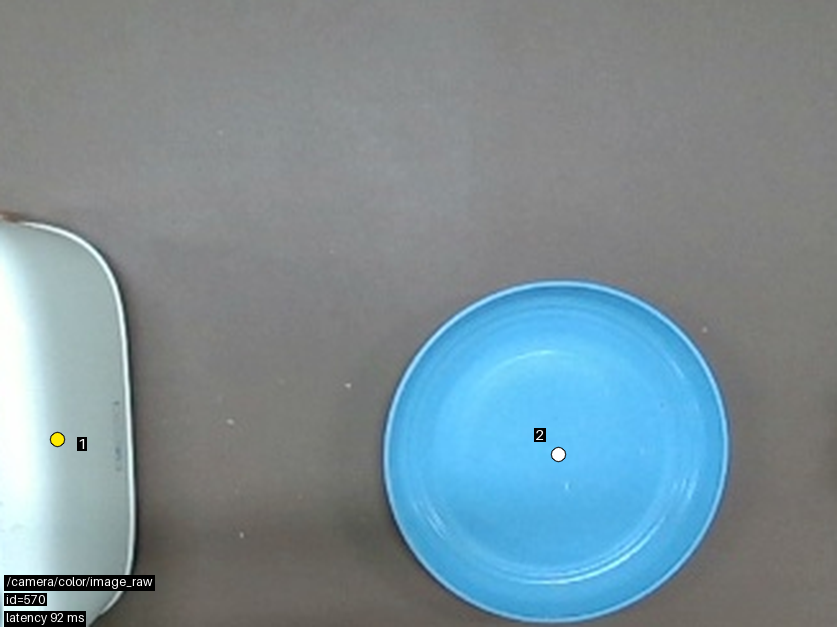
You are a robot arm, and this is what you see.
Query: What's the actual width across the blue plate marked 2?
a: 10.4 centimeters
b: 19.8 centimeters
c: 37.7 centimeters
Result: b
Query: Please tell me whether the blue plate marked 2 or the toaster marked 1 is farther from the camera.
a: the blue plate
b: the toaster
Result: a
